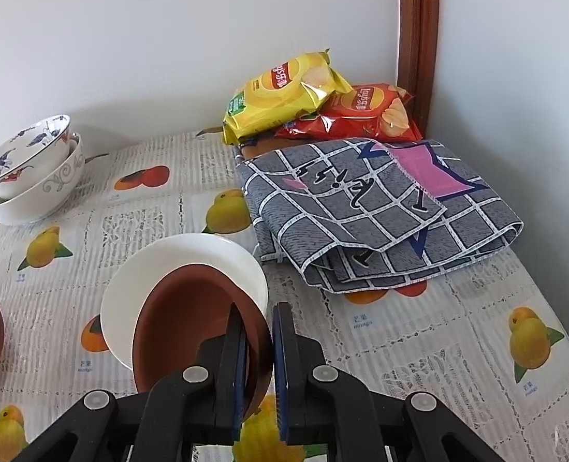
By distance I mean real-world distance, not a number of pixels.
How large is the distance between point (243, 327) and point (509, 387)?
24.6 centimetres

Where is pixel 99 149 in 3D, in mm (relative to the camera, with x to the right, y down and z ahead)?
(-333, -149, 494)

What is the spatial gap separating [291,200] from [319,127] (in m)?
0.19

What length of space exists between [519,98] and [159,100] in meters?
0.57

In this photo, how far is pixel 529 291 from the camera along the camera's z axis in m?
0.26

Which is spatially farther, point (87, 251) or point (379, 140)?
point (379, 140)

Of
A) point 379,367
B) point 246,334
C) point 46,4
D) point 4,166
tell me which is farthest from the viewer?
point 4,166

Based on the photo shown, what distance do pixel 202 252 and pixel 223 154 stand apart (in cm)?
23.4

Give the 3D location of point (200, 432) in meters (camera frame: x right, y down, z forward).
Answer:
(-0.019, 0.047, 0.061)

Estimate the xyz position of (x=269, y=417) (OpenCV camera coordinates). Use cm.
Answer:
(-0.9, 13.4, 20.2)

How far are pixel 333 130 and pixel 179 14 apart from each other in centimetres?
30.1

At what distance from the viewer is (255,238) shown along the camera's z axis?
0.33 metres

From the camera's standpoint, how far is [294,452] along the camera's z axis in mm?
182

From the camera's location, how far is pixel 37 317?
0.26 meters

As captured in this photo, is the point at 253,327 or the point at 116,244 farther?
the point at 116,244

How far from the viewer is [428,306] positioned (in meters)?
0.26

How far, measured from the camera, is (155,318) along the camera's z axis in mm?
128

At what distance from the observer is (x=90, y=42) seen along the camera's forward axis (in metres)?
0.37

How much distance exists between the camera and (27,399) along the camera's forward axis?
0.19m

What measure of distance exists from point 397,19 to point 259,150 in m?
0.39

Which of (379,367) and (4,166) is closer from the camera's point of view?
(379,367)

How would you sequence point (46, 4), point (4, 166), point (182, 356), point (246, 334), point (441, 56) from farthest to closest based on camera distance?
point (441, 56) > point (4, 166) > point (46, 4) > point (182, 356) > point (246, 334)

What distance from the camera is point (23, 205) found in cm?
31.1
